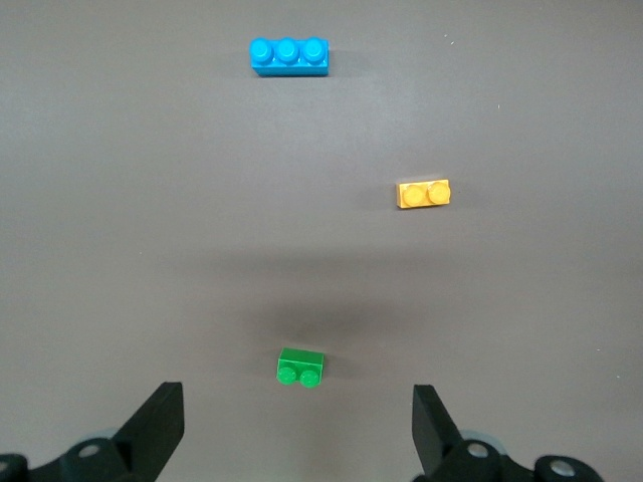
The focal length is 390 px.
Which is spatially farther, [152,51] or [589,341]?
[589,341]

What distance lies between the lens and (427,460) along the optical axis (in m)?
0.137

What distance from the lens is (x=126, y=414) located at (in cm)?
61.5

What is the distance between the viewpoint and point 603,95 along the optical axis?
0.497 meters

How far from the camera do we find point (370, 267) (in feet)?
1.813

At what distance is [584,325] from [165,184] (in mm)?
630

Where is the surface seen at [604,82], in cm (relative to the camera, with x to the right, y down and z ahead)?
(35.8, -20.8, 49.4)

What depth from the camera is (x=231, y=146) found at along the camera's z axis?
52.7 centimetres

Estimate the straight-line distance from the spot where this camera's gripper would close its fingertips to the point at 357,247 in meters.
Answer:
0.392

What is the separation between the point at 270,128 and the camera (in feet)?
1.708

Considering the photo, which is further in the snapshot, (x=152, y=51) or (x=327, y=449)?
(x=327, y=449)

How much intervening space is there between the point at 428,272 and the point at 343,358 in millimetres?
180

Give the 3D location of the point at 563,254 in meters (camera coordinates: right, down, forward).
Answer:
(0.333, 0.013, 0.539)

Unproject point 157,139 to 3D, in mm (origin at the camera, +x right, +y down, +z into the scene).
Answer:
(-228, -145, 528)

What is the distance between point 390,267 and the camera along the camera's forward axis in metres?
0.552

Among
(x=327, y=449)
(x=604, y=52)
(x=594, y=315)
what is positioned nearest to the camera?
(x=604, y=52)

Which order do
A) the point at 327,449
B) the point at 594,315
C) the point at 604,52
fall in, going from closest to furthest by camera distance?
the point at 604,52 → the point at 594,315 → the point at 327,449

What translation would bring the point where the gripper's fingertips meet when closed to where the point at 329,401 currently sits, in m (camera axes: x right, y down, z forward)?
(0.017, 0.177, 0.432)

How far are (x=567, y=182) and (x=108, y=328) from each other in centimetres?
69.2

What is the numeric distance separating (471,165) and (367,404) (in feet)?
1.255

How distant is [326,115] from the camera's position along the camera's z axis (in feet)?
1.690

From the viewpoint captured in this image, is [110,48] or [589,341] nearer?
[110,48]

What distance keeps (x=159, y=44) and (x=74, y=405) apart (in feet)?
1.837

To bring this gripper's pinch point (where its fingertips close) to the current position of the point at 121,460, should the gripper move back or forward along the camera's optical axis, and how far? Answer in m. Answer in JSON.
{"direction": "back", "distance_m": 0.062}

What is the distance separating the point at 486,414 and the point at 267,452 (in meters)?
0.348

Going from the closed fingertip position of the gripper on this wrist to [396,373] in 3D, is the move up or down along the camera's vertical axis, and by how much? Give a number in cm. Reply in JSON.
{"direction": "down", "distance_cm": 12.9}

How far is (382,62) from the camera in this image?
1.639 feet
